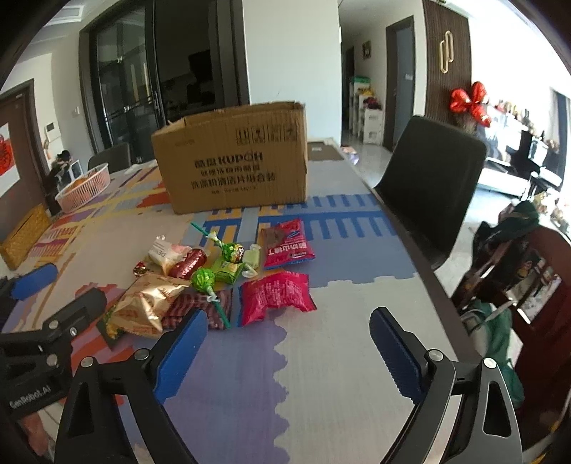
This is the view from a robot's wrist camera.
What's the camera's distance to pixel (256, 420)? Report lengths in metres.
0.125
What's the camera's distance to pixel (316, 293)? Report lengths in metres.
0.218
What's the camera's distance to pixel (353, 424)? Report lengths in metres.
0.118
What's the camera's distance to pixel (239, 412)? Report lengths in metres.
0.130
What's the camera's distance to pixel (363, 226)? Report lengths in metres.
0.297
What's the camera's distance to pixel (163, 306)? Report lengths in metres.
0.177
